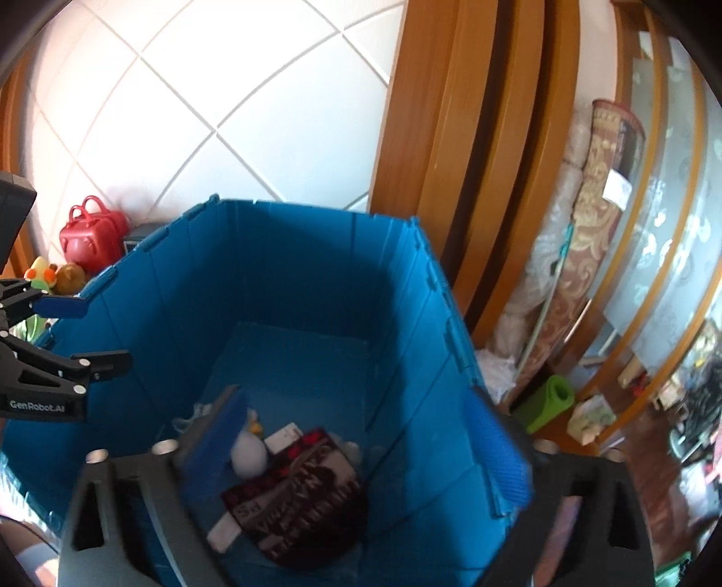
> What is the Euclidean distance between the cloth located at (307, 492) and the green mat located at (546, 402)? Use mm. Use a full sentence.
The cloth located at (307, 492) and the green mat located at (546, 402) sit about 985 mm from each other.
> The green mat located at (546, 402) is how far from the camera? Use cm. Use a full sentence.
In camera coordinates, the green mat located at (546, 402) has a depth of 86.2 cm.
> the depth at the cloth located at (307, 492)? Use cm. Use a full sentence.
Measured from the camera, the cloth located at (307, 492) is 33.7 cm away.
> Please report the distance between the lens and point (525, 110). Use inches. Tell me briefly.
The distance between the lens and point (525, 110) is 18.4 in.
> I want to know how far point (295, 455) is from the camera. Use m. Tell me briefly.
Point (295, 455) has a depth from the camera of 0.377 m.
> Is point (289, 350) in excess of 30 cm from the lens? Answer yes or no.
Yes.
